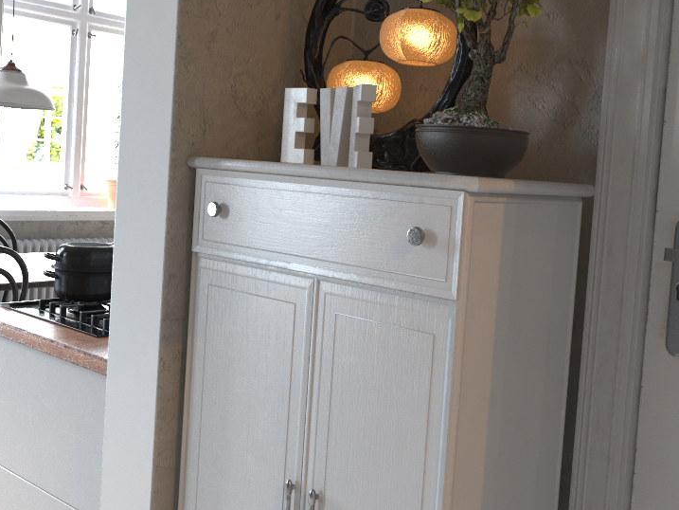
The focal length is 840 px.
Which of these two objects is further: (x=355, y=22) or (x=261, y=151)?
(x=355, y=22)

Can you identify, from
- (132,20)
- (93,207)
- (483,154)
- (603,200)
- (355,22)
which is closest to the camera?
(483,154)

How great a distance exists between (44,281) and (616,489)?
2824 millimetres

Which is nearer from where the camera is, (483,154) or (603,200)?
(483,154)

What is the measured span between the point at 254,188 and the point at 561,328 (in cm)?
58

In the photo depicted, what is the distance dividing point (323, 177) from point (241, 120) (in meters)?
0.39

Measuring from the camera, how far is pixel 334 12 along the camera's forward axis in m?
1.68

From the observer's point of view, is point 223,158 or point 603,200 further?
point 223,158

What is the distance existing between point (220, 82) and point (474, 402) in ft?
2.64

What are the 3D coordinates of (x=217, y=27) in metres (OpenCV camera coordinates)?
(-0.23, -0.43, 1.62)

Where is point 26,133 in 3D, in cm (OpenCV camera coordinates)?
(-324, -127, 902)

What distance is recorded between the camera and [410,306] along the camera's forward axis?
1.26 meters

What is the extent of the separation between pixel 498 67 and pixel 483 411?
2.32ft

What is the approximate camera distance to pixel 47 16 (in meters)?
5.31

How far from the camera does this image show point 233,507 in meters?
1.56

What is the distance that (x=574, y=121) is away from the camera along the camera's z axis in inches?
59.2

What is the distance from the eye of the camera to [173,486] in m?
1.68

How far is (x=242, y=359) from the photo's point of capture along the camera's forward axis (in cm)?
153

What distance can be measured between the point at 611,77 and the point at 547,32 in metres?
0.20

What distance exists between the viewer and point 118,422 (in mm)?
1724

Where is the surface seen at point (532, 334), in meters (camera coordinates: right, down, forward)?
(0.31, 0.13, 1.34)

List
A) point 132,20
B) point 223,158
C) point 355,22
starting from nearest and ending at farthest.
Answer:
point 223,158 → point 132,20 → point 355,22

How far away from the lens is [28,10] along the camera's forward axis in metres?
5.20
